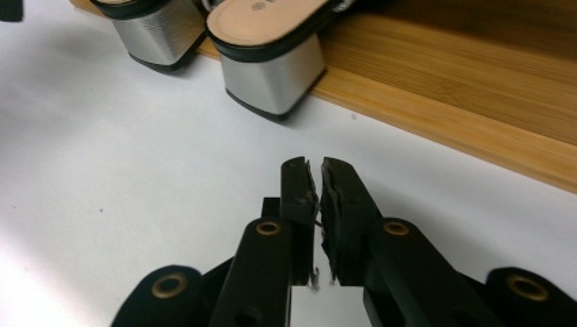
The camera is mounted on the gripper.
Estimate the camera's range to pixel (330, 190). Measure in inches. 3.4 inches
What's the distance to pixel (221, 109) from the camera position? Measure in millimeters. 206 millimeters
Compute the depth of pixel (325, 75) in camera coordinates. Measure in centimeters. 19.1 centimeters
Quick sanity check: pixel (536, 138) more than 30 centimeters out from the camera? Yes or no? no
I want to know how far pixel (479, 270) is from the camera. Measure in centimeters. 13.6 centimeters
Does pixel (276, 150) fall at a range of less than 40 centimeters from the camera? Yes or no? yes
